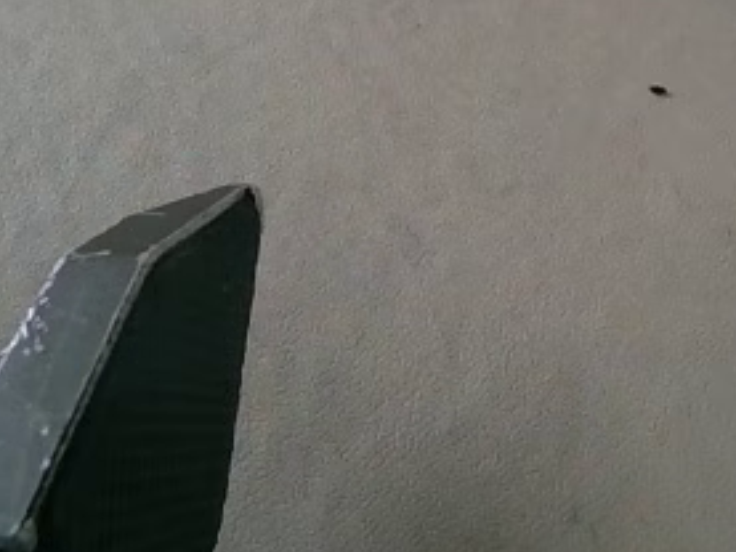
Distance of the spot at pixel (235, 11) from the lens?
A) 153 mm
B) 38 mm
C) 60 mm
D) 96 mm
A) 153 mm
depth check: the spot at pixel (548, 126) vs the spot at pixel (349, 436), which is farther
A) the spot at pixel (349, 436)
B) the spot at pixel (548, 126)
B) the spot at pixel (548, 126)
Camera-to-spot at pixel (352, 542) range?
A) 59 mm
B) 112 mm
B) 112 mm
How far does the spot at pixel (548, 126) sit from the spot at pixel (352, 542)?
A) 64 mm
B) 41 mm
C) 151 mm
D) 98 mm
A) 64 mm
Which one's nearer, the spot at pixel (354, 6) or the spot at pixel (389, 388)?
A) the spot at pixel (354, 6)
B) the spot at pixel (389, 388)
B) the spot at pixel (389, 388)
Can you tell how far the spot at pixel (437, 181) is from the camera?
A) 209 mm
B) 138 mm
B) 138 mm
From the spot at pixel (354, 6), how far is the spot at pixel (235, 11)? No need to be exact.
17 mm
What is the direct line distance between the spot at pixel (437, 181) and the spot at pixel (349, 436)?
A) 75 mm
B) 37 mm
B) 37 mm
